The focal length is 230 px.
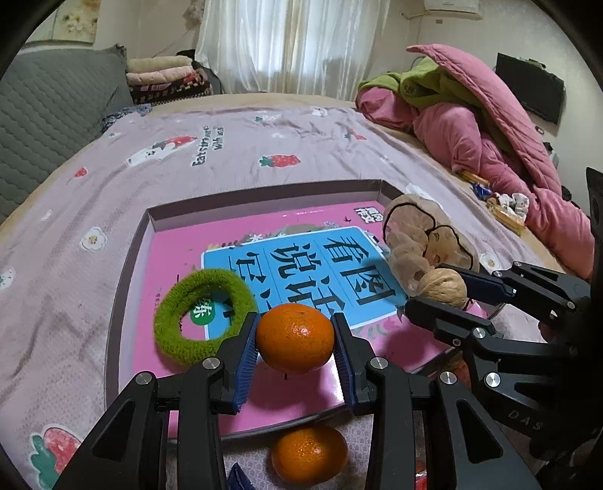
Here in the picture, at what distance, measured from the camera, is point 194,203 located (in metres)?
0.23

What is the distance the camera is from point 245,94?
47.02 inches

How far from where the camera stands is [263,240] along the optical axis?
0.23 m

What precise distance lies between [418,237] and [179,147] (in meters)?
0.47

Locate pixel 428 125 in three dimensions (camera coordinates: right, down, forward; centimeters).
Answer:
(40.8, -41.6, 55.5)

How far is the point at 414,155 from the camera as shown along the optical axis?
1.495ft

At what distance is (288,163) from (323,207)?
14.9cm

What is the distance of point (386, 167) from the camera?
0.41m

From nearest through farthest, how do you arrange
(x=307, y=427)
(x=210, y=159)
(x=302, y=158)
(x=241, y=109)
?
(x=307, y=427) < (x=210, y=159) < (x=302, y=158) < (x=241, y=109)

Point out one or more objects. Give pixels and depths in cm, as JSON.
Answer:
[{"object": "shallow grey tray", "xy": [147, 305], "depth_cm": 15.8}, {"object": "green hair scrunchie", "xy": [204, 320], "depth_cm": 15.6}, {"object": "walnut", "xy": [445, 288], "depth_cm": 11.2}, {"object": "orange tangerine", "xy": [295, 338], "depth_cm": 9.5}]

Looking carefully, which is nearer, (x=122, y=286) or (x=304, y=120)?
(x=122, y=286)

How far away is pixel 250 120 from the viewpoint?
1.832ft

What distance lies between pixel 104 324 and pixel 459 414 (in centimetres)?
23.4

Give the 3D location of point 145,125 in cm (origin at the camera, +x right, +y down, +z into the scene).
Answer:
(-50.8, -44.4, 55.7)

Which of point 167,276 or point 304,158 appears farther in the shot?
point 304,158

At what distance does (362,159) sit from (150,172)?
398 millimetres

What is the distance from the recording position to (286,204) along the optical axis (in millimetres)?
267

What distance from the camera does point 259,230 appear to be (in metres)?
0.24
